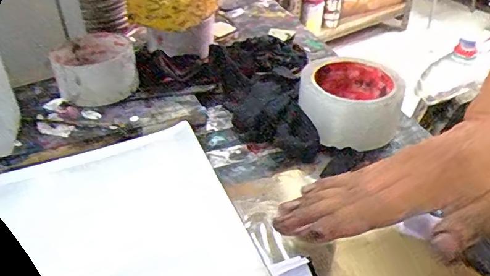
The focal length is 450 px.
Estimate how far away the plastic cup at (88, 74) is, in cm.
45.8
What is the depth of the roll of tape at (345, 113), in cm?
44.3
